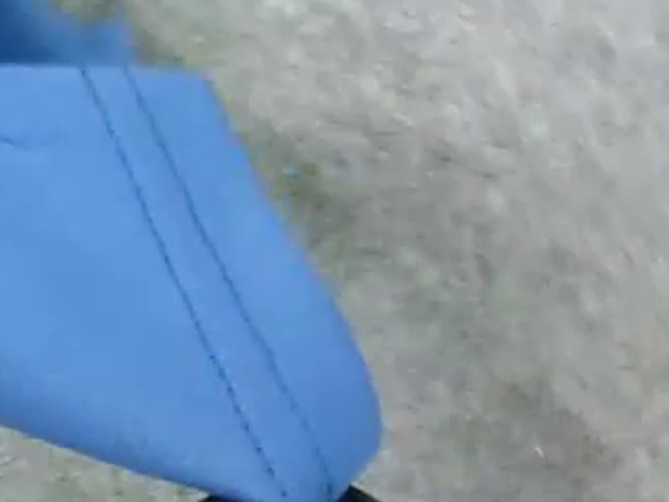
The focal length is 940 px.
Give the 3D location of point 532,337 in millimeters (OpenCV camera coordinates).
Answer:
(67, 29, 316)

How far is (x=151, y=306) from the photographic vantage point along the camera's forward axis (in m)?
0.132

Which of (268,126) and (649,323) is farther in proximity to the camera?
(649,323)

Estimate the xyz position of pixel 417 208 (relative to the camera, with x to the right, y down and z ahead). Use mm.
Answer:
(27, -14, 305)

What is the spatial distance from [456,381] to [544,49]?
0.114 m

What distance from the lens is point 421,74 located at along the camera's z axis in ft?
1.008

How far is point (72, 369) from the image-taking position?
131mm

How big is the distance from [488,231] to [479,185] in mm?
15

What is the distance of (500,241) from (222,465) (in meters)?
0.202

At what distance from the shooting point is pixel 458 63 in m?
0.311

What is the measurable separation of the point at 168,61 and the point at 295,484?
0.183m

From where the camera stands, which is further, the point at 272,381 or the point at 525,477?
the point at 525,477

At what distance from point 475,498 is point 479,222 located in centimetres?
9.3

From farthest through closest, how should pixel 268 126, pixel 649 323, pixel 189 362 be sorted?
pixel 649 323 → pixel 268 126 → pixel 189 362

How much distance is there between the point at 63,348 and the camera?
0.131m

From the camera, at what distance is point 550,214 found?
319mm

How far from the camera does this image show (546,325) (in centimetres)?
31.8

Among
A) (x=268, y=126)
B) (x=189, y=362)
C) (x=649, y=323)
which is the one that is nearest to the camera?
(x=189, y=362)

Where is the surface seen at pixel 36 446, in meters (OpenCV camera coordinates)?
(-0.085, 0.056, 0.270)

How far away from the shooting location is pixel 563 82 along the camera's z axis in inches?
12.68

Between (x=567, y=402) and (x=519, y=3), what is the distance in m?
0.134

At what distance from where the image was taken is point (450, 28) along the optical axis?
0.311 m

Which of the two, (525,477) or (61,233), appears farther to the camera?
(525,477)
